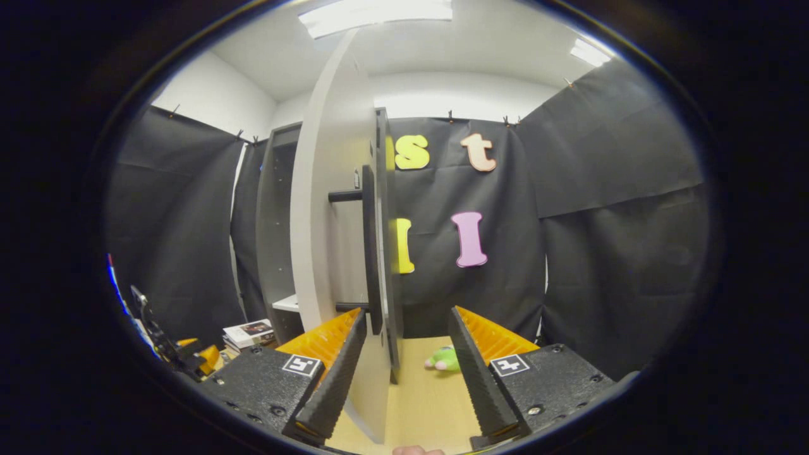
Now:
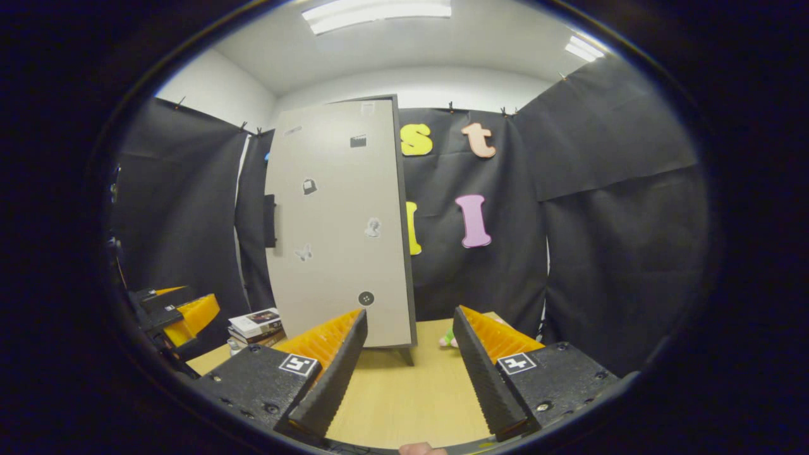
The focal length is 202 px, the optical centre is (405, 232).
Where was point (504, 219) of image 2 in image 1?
[501, 237]
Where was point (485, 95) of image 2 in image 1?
[488, 103]
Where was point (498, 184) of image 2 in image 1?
[497, 200]
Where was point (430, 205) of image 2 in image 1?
[425, 222]
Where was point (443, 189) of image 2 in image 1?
[439, 205]
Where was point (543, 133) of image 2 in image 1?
[548, 146]
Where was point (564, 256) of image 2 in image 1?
[564, 278]
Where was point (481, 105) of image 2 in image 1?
[482, 113]
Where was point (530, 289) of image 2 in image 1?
[526, 309]
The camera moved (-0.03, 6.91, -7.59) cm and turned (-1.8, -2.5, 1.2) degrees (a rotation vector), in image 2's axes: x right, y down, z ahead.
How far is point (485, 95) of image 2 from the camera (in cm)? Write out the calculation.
Match in image 1: (488, 103)
Lens distortion: too large to triangulate
Estimated depth ≈ 110.6 cm
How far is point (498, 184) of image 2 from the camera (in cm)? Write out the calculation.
Match in image 1: (497, 200)
Lens distortion: too large to triangulate
Estimated depth ≈ 99.3 cm
